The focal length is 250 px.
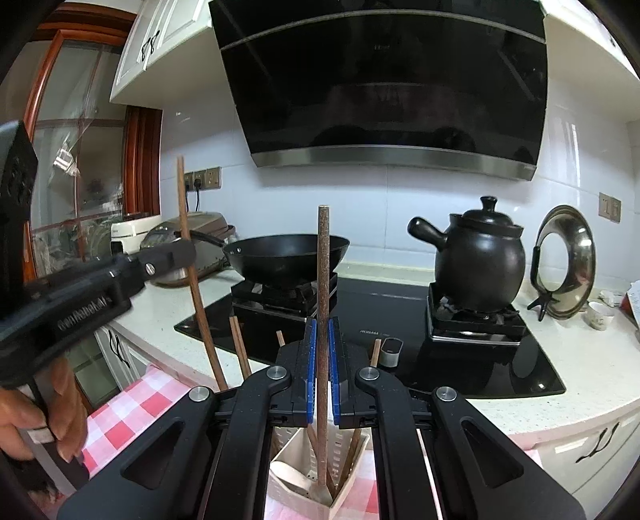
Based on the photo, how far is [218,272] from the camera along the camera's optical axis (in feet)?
2.822

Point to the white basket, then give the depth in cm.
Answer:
[352, 464], 19.7 cm

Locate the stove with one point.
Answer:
(384, 340)

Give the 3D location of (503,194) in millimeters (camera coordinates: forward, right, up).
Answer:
(616, 585, 226)

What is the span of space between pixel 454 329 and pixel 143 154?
156.5cm

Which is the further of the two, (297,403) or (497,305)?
(497,305)

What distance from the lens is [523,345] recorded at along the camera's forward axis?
368mm

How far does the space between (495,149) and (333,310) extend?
0.616 metres

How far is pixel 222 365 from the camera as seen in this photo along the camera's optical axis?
374 mm

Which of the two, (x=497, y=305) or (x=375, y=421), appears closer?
(x=375, y=421)

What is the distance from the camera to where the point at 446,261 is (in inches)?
17.39

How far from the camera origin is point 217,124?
0.882 metres

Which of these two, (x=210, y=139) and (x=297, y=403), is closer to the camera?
(x=297, y=403)

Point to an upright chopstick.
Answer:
[323, 280]

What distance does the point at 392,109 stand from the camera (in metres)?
0.524

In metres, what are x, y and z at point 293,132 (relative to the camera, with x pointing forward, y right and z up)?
(0.653, -0.082, 0.390)

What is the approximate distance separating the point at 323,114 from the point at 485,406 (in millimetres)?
741

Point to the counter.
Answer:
(592, 384)

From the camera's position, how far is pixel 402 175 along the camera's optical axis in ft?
2.356

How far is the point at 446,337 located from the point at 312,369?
0.436 metres

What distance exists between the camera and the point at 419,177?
27.63 inches
